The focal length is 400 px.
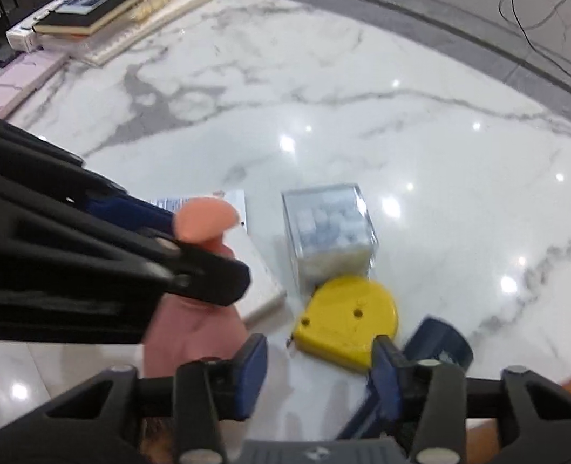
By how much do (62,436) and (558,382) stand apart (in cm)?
26.1

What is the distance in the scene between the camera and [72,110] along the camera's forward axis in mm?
392

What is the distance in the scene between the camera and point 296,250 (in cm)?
21.5

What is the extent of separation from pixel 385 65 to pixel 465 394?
0.386m

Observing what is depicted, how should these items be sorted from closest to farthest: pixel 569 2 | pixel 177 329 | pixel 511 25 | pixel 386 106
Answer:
pixel 177 329
pixel 386 106
pixel 569 2
pixel 511 25

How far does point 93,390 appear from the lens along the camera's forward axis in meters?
0.075

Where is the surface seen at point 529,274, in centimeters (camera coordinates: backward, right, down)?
(-24.4, 16.9, 2.9)

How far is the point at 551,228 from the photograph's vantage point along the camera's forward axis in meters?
0.263

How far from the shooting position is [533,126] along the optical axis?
0.331 meters

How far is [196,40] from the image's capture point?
1.469 ft

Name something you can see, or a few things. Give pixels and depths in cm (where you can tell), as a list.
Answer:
- marble desk (435, 143): 31.9 cm
- clear box (330, 230)

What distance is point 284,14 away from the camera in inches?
18.70

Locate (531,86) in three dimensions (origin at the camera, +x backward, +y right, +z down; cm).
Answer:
(-103.8, 75.7, -46.8)

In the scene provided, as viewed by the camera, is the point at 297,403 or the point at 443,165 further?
the point at 443,165

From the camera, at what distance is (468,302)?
23.7 cm

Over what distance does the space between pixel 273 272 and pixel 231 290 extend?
119mm

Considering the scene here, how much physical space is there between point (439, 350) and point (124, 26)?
52.6cm

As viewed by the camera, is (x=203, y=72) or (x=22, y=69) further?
(x=22, y=69)
